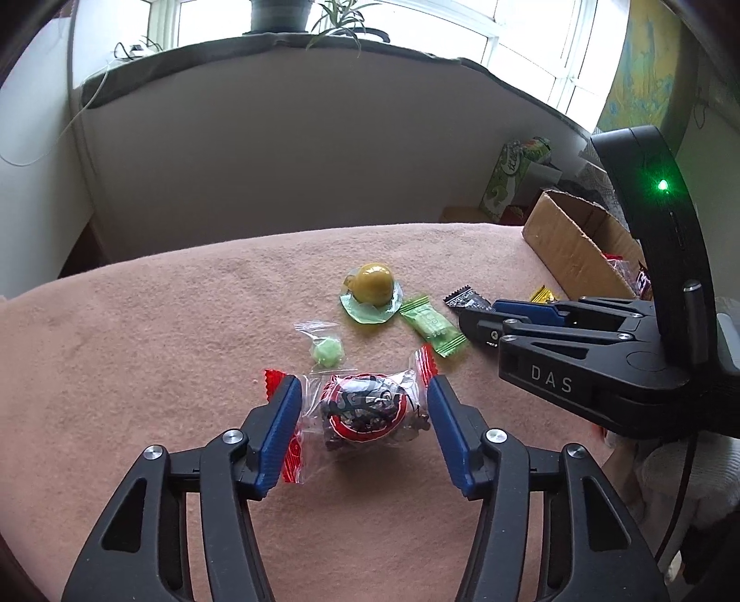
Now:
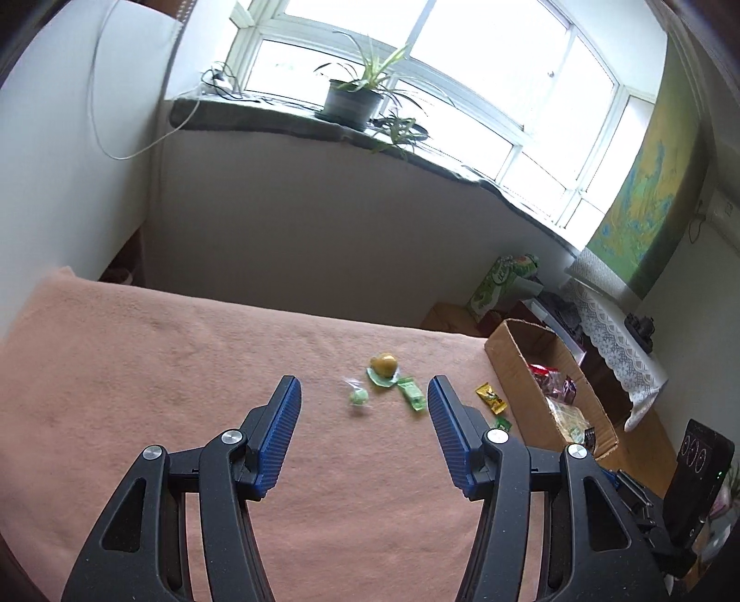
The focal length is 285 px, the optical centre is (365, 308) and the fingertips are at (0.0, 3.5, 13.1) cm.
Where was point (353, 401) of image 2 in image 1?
[316, 365]
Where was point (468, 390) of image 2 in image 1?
[521, 300]
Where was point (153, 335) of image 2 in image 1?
[49, 336]
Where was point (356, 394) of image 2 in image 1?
[319, 351]
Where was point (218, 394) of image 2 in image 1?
[108, 391]
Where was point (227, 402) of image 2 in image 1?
[122, 396]
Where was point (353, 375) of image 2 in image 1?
[316, 314]
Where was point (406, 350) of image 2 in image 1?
[407, 254]
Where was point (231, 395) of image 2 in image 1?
[123, 389]
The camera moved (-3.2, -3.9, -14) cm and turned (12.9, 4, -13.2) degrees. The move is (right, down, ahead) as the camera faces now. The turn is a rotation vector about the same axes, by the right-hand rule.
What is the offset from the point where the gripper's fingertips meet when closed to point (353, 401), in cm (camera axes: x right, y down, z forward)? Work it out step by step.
Same point in image 1: (316, 365)
Lens distortion: small
Without the rotation = (316, 365) rotated by (-12.9, -4, 13.2) degrees = (270, 420)
Parallax in x = 270 - 353 = -83 px
Pixels from centre = 270 - 365 = -95 px
Depth = (focal length × move right - pixels from centre × move ahead) / parallax = (285 × (-3.2) - (-95) × (-14)) / (-83) = (-912 - 1330) / (-83) = -2242 / (-83) = 27.0 cm
Right of the camera ≈ -1.2 cm
Down from the camera ≈ 9.1 cm
Offset = (right, down, depth) - fingertips = (-1.2, 9.1, 27.0) - (0.0, 3.5, 13.1) = (-1.2, 5.6, 13.9) cm
Between the fingers? no
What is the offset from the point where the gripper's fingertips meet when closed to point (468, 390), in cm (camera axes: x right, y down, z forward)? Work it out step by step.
Same point in image 1: (521, 300)
Lens distortion: too large to triangulate
Depth ≈ 34.7 cm
Right of the camera ≈ 13.6 cm
Down from the camera ≈ 10.8 cm
Offset = (right, down, depth) - fingertips = (13.6, 10.8, 34.7) - (0.0, 3.5, 13.1) = (13.6, 7.3, 21.6) cm
Between the fingers? no
